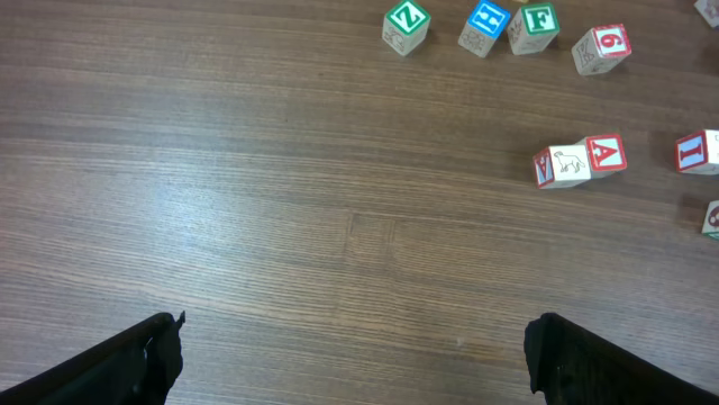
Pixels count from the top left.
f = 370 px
If I want the jaws centered on the pale wooden cube at <602, 48> vertically in the wrist view, how far up or down do I go? up: 2.2 in
The gripper needs to line up with the red-faced cube at <698, 146>; what side-to-side move does that take? right: 11.0 in
Is the pale wooden cube at <602, 48> further left than the gripper is? no
